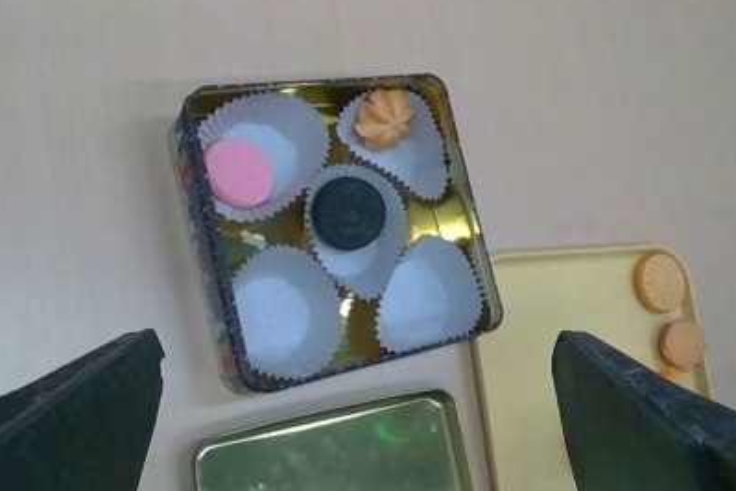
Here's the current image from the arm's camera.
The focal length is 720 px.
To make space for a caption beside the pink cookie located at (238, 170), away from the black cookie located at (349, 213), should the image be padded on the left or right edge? Left.
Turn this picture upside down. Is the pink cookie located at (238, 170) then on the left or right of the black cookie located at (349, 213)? Right.
